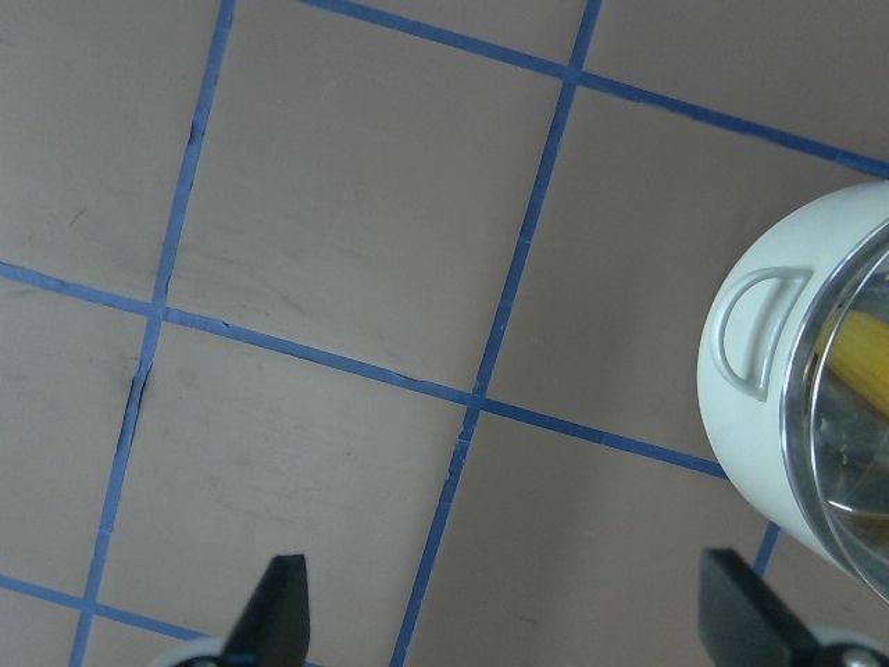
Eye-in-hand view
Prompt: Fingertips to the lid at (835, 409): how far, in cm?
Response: Roughly 36 cm.

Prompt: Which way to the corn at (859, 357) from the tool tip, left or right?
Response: Pretty sure it's right.

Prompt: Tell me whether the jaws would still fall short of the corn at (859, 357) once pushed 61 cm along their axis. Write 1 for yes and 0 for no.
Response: 0

